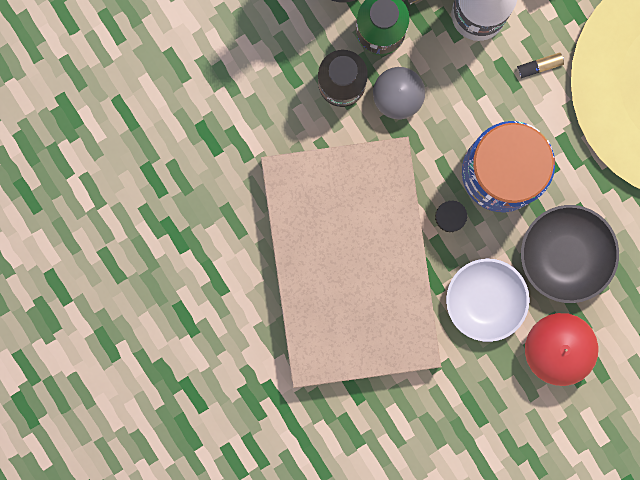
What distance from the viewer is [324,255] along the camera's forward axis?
2.253m

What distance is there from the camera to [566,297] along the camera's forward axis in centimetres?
226.7

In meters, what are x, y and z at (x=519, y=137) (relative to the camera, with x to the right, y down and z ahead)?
(0.204, -0.105, 2.149)

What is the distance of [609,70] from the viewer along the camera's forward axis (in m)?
2.288

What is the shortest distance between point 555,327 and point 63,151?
0.567 m

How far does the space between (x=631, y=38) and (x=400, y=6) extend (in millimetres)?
275

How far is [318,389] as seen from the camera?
2.284 meters

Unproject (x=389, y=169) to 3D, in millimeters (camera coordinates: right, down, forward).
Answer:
(75, -76, 2256)

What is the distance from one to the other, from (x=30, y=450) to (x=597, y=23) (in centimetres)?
77.2

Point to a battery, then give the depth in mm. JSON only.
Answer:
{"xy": [540, 65], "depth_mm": 2282}

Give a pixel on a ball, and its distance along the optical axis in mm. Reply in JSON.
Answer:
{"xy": [399, 93], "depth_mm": 2238}

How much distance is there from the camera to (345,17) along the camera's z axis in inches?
90.49

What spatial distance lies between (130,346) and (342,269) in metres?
0.248

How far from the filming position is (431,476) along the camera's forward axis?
2.280m

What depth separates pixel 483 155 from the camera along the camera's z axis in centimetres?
214.8

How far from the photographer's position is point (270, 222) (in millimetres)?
2254
